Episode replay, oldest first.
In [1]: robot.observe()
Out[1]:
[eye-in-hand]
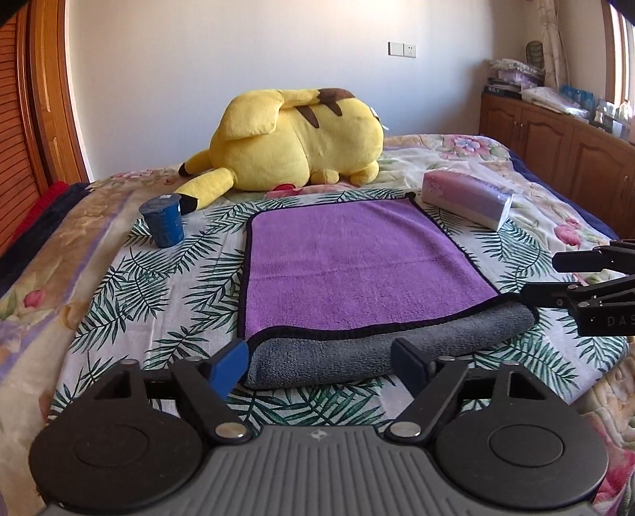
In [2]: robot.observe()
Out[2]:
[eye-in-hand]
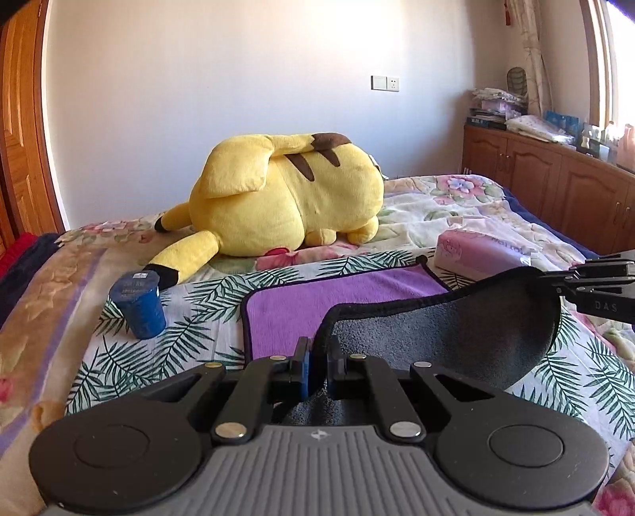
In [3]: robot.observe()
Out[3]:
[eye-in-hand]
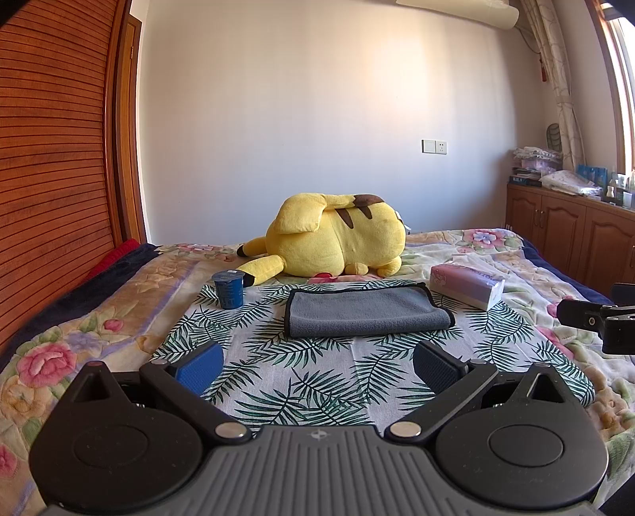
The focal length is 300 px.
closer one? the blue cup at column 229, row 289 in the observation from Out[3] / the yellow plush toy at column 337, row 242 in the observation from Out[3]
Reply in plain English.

In the comparison between the blue cup at column 229, row 289 in the observation from Out[3] and the yellow plush toy at column 337, row 242 in the observation from Out[3], the closer to the camera is the blue cup.

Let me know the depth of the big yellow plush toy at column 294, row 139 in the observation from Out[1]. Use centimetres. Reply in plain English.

The big yellow plush toy at column 294, row 139 in the observation from Out[1] appears at a camera distance of 53.6 cm.

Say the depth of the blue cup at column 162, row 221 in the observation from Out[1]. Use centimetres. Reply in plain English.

The estimated depth of the blue cup at column 162, row 221 in the observation from Out[1] from the camera is 35.8 cm.

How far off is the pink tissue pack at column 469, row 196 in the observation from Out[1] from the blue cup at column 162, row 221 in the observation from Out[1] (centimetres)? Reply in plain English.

The real-world distance between the blue cup at column 162, row 221 in the observation from Out[1] and the pink tissue pack at column 469, row 196 in the observation from Out[1] is approximately 45.4 cm.

